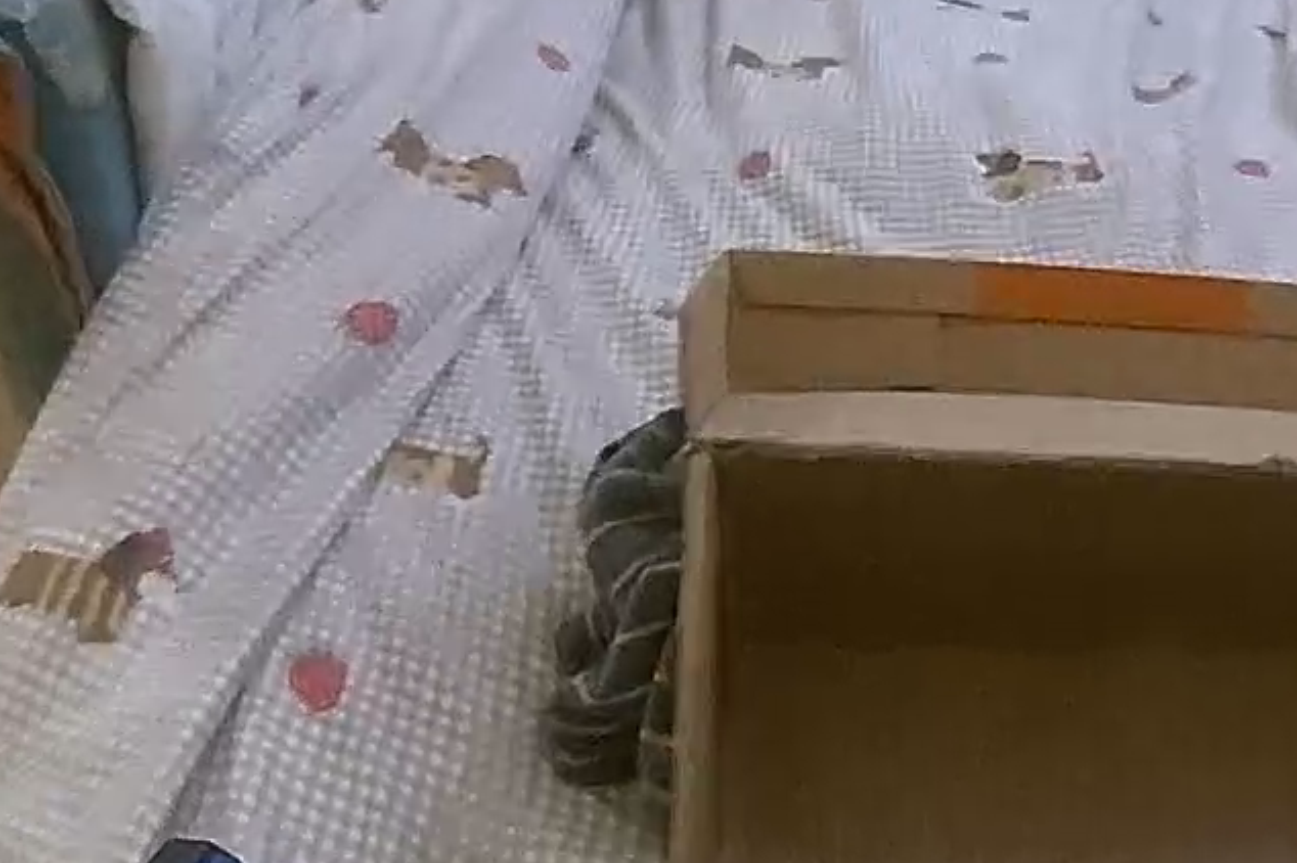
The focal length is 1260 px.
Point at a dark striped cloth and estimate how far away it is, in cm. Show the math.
Position in the image: (616, 604)
Edge pixels: (603, 794), (626, 433)
Apparent size = √((626 − 603)² + (794 − 433)²) = 362 px
True size ≈ 11.3 cm
Depth = focal length × true size ÷ apparent size = 1260 × 11.3 ÷ 362 = 39.3 cm
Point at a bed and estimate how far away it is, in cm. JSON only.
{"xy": [1003, 111], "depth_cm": 72.2}
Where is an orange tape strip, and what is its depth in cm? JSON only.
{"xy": [1111, 293], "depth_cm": 43.3}
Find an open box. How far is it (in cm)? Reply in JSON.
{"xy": [1228, 722], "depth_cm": 33.9}
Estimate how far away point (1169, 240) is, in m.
0.628
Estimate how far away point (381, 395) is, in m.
0.499
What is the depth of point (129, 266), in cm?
49.9
